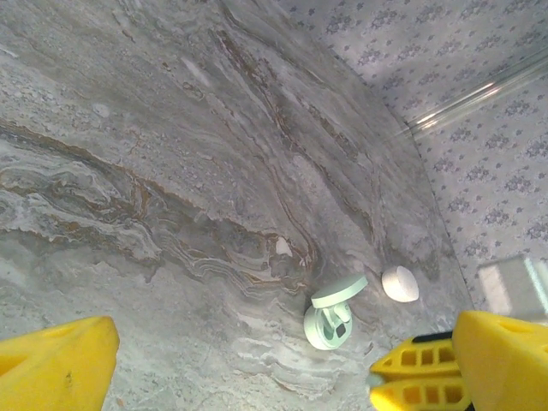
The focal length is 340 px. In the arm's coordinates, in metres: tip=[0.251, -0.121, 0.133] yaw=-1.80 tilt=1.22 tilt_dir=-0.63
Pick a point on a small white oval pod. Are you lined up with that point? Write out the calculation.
Small white oval pod: pixel (400, 283)
Going straight down, the gripper lands at: (99, 373)
Gap right in the picture ≈ 0.316 m
Gap up in the picture ≈ 0.130 m
Picture right, in the arm's axes = (cos(yaw), sin(yaw)) = (cos(-1.80), sin(-1.80)) = (-0.227, -0.974)
Picture up, in the arm's axes = (-sin(yaw), cos(yaw)) = (0.974, -0.227)
Move = gap right × picture right + gap up × picture up = 0.316 × (-0.227, -0.974) + 0.130 × (0.974, -0.227) = (0.055, -0.337) m
New position = tip + move = (0.251, -0.121) + (0.055, -0.337) = (0.306, -0.458) m
Length of the move = √(0.055² + (-0.337)²) = 0.341 m
Lined up (within 0.02 m)? 0.341 ≥ 0.02, so no
